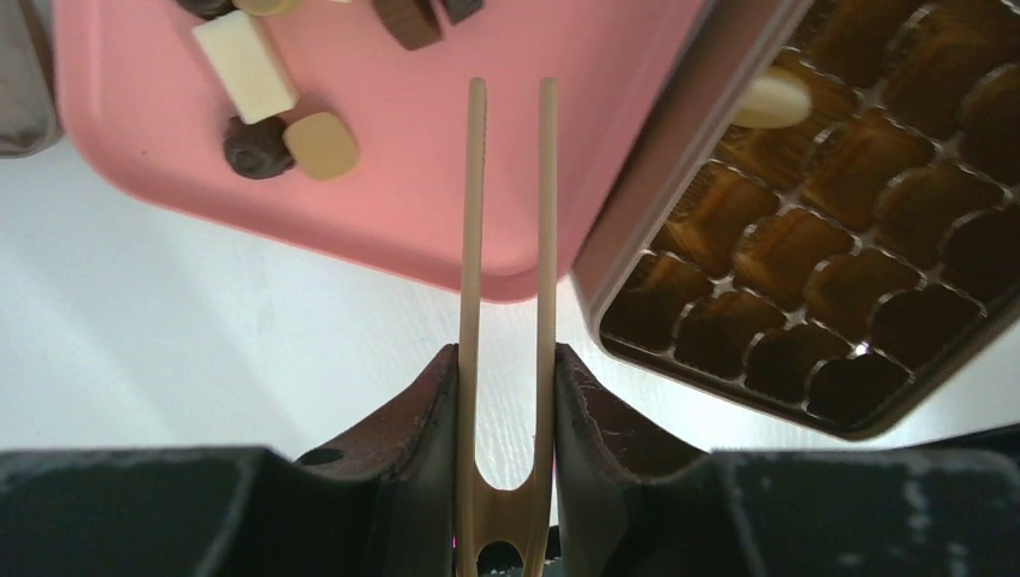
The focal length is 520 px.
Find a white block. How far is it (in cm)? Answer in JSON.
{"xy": [231, 39], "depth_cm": 18.8}
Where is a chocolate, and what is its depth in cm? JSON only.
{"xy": [256, 153], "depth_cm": 20.9}
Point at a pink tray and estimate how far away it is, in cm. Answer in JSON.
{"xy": [147, 111], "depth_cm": 21.2}
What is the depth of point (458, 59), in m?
0.211
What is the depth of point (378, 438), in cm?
8.0
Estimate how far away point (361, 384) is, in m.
0.300
